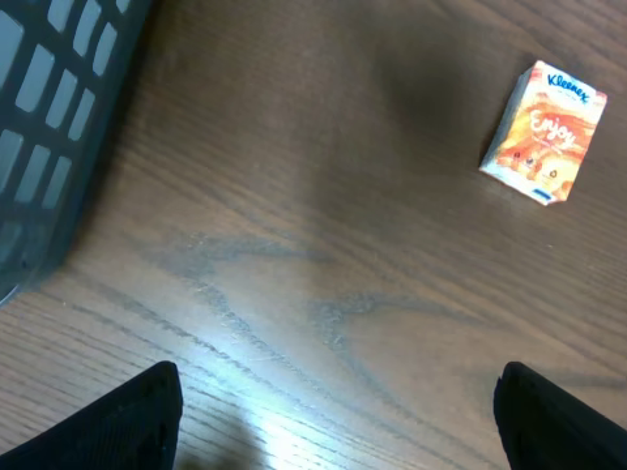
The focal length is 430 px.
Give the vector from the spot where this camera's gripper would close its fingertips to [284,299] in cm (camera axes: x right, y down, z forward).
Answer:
(-2.2, 0.6, 16.8)

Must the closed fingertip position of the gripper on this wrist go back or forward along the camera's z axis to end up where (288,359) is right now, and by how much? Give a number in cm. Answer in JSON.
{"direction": "forward", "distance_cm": 16.5}

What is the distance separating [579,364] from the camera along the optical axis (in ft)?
0.856

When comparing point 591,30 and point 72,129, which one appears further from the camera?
point 591,30

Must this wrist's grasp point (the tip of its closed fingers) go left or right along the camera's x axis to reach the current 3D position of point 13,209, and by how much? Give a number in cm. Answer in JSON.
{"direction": "left", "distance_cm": 13.3}

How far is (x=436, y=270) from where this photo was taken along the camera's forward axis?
0.265 m

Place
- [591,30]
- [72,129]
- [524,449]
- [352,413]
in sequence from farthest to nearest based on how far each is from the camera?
[591,30] → [352,413] → [72,129] → [524,449]

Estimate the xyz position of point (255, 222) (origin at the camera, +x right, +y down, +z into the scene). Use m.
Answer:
(-0.036, -0.008, 0.266)

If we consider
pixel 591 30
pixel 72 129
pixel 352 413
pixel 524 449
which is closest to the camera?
pixel 524 449

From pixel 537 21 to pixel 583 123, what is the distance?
87 mm

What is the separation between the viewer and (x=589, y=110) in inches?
9.64

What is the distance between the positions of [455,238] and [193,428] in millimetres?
198

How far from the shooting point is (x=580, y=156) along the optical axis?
242 millimetres

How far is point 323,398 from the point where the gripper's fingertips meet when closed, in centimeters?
17.6

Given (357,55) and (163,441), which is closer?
(163,441)

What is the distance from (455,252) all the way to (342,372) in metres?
0.103

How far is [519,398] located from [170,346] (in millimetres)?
222

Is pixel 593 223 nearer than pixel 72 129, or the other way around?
pixel 72 129

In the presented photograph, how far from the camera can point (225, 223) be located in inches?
10.48

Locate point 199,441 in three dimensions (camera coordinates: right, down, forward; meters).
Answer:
(-0.068, 0.124, 0.256)

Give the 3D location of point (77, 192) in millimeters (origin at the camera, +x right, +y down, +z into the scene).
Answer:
(-133, -24, 246)

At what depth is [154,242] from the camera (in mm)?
265

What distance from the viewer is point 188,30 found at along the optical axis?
0.907 ft

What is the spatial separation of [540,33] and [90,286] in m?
0.335

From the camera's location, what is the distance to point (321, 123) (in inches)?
10.71

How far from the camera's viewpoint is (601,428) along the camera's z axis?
0.202ft

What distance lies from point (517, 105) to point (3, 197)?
0.876ft
